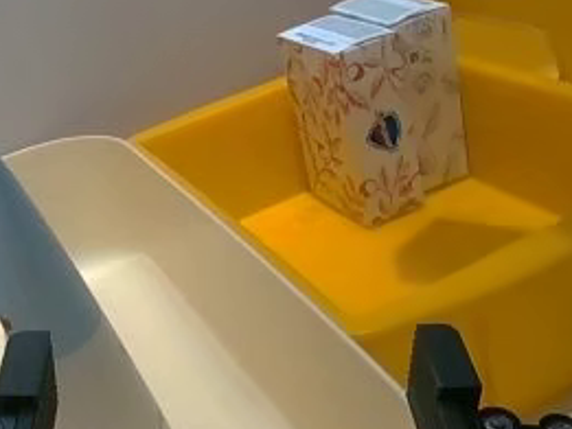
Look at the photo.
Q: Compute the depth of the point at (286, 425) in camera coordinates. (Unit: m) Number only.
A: 0.328
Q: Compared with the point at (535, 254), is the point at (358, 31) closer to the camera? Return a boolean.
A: false
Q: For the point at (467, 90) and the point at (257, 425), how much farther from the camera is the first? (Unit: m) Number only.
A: 0.112
